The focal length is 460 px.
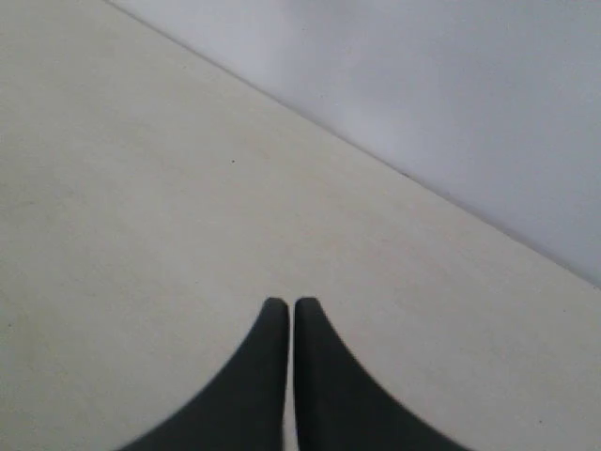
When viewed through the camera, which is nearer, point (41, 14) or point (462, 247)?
point (462, 247)

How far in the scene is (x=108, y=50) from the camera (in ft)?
2.06

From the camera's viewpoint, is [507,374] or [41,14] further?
[41,14]

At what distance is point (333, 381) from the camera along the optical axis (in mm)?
78

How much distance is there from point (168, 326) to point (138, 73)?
386 mm

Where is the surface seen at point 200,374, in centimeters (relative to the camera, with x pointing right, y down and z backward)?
(-6.6, 11.2, -31.0)

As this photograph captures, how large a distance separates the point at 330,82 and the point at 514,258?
0.28 meters

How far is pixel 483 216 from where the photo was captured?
50.1cm

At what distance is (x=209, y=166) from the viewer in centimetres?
48.3

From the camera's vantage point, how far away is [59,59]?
58.2 cm

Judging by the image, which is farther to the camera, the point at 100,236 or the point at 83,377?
the point at 100,236

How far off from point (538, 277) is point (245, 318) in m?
0.29

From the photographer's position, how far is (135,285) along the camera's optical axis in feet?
1.16

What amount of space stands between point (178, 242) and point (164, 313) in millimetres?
73

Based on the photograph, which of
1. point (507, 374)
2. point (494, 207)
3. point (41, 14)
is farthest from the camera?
point (41, 14)

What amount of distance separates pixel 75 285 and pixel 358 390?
1.052 ft

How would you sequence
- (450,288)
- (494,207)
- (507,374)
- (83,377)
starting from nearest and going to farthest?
(83,377), (507,374), (450,288), (494,207)

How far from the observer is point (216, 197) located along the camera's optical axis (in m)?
0.45

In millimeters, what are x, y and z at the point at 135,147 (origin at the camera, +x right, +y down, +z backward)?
(-169, -60, -482)

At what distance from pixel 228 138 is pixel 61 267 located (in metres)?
0.24

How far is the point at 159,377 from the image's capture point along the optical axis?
30.3 cm

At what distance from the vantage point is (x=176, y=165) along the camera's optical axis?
0.47 m

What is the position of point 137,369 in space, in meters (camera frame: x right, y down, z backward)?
(-0.105, 0.107, -0.304)
